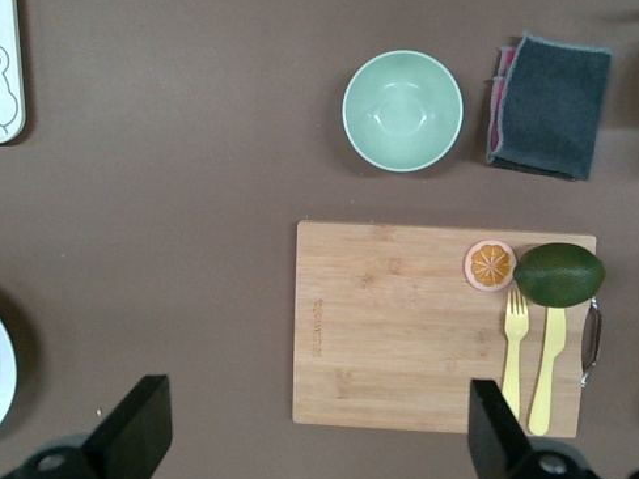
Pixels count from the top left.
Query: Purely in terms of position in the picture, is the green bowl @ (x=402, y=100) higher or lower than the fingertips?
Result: Higher.
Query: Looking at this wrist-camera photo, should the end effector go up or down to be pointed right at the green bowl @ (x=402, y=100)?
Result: Up.
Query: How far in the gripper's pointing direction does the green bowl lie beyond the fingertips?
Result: 399 mm.
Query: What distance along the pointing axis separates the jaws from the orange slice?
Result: 388 mm.
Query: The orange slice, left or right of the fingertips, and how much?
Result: Right 160 mm.
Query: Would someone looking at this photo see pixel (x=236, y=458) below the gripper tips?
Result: Yes.
